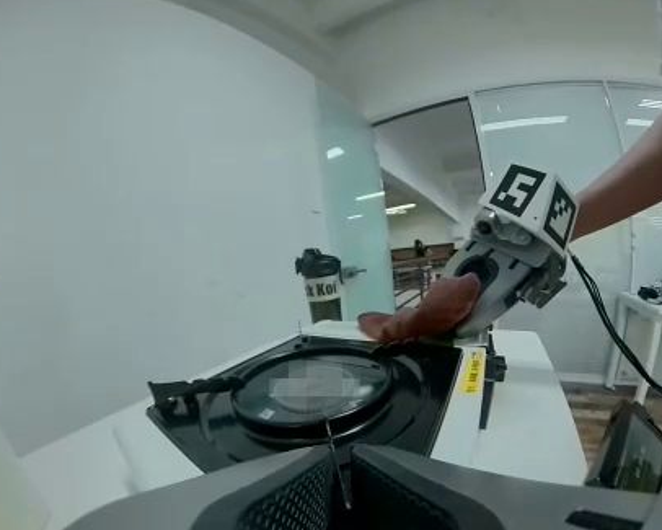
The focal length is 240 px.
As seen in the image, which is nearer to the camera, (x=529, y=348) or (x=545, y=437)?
(x=545, y=437)

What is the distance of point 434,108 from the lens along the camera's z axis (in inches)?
77.10

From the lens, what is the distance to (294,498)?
0.199ft

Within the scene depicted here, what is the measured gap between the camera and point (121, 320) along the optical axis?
65.8cm

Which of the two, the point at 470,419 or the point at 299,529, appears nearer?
the point at 299,529

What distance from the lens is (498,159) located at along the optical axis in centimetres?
166.8

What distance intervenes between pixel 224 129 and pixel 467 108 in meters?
1.916

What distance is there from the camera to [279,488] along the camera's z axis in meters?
0.057

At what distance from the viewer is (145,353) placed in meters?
0.696

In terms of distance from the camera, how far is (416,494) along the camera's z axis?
5.0cm

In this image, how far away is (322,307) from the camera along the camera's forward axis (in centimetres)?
53.8

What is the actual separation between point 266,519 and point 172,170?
3.634 feet

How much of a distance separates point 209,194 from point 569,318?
2.395 m

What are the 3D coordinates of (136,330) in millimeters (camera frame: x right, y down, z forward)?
(-661, 186, 689)

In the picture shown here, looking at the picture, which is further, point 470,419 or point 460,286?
point 460,286

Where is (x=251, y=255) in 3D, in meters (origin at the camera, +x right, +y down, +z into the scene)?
(-0.368, -0.053, 1.142)

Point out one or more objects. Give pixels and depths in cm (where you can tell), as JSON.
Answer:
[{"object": "stove", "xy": [308, 393]}, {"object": "cloth", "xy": [423, 315], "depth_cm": 22.8}]

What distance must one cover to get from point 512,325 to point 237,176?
206.3 cm
